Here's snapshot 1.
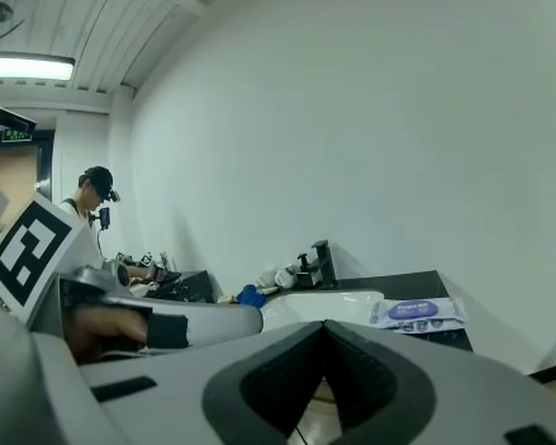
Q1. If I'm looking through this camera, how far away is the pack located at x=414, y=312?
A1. Around 12.4 in

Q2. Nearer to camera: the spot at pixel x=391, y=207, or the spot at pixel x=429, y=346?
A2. The spot at pixel x=429, y=346

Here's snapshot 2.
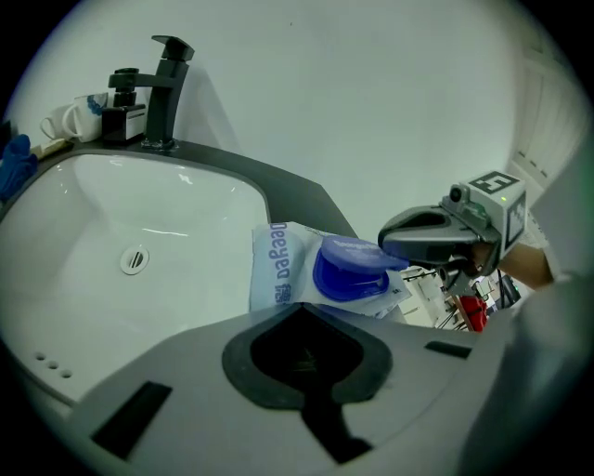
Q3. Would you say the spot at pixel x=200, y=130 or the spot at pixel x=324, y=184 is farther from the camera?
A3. The spot at pixel x=324, y=184

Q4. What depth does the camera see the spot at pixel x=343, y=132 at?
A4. Around 11.5 in

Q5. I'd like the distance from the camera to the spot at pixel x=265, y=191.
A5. Around 9.0 in

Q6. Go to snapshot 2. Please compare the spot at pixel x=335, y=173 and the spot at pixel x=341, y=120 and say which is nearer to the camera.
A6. The spot at pixel x=341, y=120

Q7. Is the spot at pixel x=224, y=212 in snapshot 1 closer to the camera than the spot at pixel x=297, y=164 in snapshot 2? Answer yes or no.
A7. No

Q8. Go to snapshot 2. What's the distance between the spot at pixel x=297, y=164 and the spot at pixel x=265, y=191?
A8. Around 6.3 in

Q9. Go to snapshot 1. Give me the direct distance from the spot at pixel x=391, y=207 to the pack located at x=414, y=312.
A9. Around 15.1 in

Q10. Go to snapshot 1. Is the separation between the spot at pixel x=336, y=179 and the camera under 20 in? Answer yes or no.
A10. No

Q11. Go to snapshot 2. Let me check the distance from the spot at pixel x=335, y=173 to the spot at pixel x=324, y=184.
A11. Around 1.8 in

